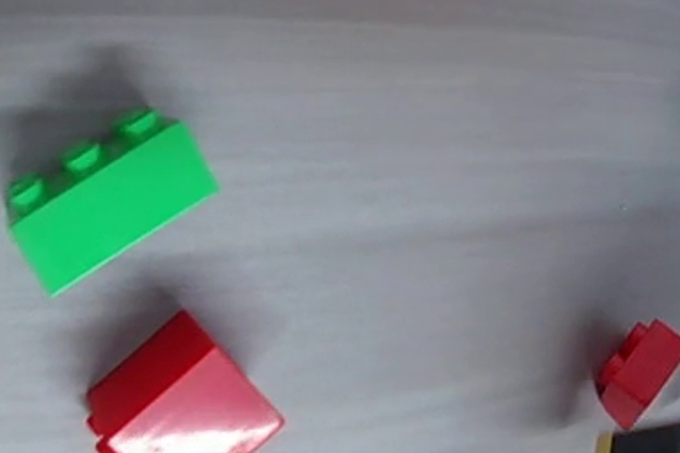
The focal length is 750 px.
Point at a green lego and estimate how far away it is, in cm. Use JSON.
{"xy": [107, 198], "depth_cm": 16.6}
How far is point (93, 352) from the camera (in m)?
0.201
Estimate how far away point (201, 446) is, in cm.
18.4
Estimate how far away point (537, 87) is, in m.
0.252
